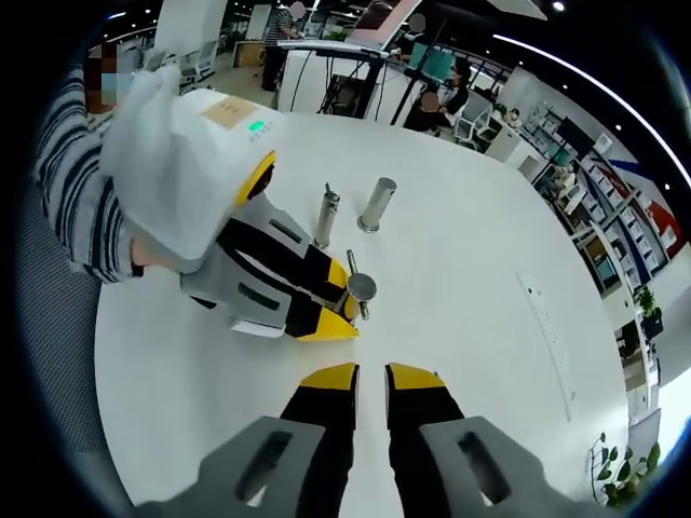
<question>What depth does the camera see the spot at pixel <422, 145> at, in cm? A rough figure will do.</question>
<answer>48 centimeters</answer>
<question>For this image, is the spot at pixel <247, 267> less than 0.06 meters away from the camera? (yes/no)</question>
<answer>no</answer>
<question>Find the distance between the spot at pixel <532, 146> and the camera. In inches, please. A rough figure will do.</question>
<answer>97 inches</answer>
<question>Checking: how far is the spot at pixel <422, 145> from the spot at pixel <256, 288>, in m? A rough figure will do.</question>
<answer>0.52 meters</answer>
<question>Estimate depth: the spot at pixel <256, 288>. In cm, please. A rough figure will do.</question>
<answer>12 centimeters</answer>
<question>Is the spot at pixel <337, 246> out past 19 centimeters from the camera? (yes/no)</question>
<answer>yes</answer>
